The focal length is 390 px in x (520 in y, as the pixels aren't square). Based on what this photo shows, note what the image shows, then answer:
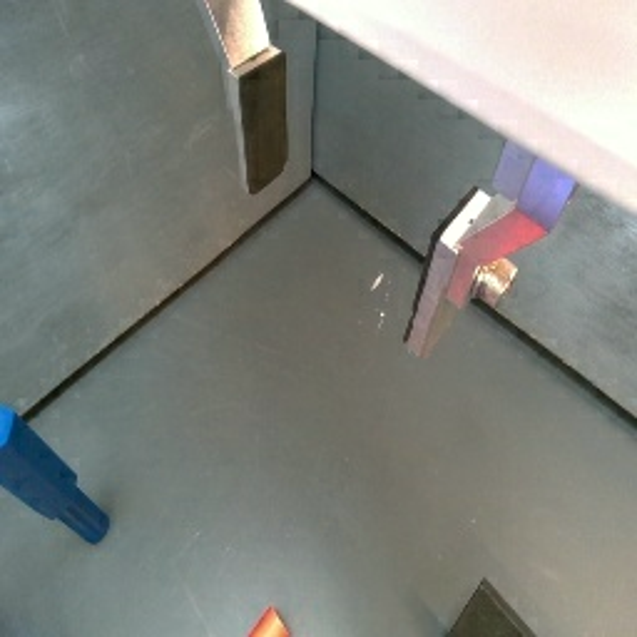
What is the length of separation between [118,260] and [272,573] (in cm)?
21.6

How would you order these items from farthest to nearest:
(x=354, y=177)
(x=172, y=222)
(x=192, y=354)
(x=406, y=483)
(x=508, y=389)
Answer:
(x=354, y=177), (x=172, y=222), (x=192, y=354), (x=508, y=389), (x=406, y=483)

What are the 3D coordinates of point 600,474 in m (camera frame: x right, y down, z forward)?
(0.186, 0.073, 0.247)

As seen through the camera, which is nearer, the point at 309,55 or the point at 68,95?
the point at 68,95

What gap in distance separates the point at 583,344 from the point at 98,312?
1.189ft

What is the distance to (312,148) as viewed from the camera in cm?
40.7

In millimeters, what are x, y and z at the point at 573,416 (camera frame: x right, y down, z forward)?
(182, 50, 267)

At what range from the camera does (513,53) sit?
0.064 metres

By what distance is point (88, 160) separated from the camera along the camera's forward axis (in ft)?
0.991

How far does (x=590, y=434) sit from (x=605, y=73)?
0.262 m

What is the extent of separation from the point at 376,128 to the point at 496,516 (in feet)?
0.865

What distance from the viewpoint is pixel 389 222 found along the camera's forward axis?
0.360m

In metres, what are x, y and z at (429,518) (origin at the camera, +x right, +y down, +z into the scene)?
(0.073, 0.091, 0.239)

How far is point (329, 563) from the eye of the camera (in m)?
0.230

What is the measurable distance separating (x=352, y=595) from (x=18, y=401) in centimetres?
25.4

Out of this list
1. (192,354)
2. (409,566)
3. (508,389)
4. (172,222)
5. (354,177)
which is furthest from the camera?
(354,177)

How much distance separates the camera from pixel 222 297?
0.338 metres

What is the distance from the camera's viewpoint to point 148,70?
323 mm

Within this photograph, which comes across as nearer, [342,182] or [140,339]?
[140,339]

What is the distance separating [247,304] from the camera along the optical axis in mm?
332

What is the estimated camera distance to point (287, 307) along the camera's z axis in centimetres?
32.8

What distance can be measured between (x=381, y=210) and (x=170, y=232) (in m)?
0.190

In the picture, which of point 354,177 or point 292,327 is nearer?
point 292,327
